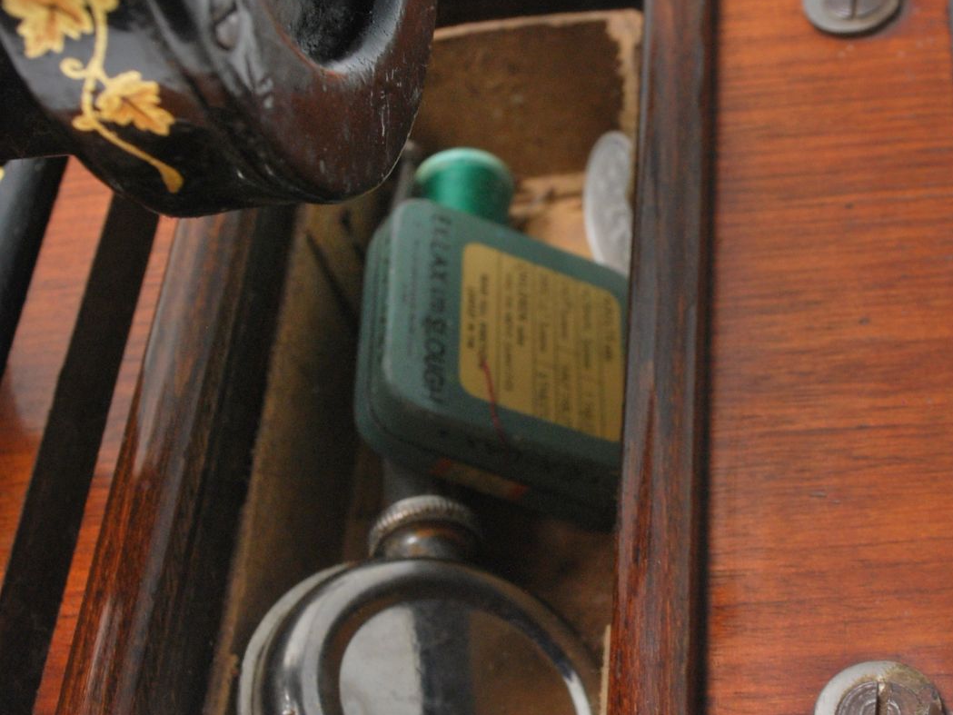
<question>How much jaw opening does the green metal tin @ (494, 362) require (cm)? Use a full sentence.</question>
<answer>A gripper closing on the green metal tin @ (494, 362) needs an opening of about 4.9 cm.</answer>
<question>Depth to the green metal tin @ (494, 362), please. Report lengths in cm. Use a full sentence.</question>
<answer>The distance from the camera to the green metal tin @ (494, 362) comes out to 38.7 cm.</answer>
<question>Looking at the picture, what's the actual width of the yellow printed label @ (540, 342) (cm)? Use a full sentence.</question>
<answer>The width across the yellow printed label @ (540, 342) works out to 2.8 cm.</answer>
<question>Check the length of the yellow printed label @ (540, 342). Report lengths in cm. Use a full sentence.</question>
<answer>Lengthwise, the yellow printed label @ (540, 342) comes in at around 3.9 cm.</answer>
